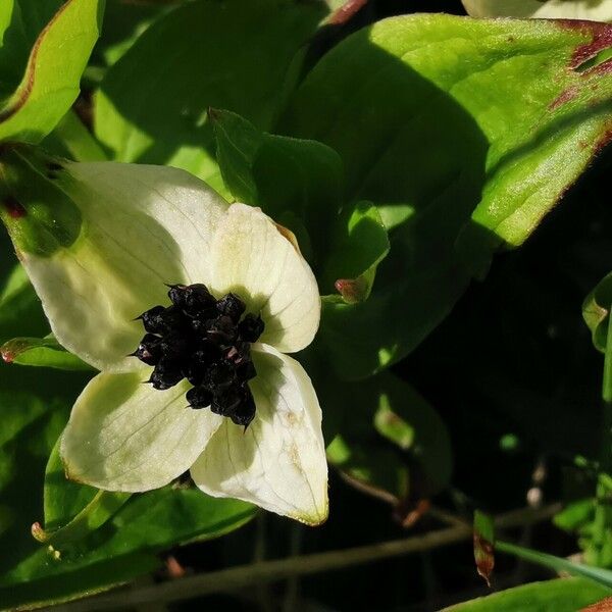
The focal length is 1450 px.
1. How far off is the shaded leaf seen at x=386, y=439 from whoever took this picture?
It's about 3.9 in away.
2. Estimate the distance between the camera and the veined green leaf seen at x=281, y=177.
Depth: 3.4 in.
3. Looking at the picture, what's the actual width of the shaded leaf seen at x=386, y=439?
0.3 in or so.
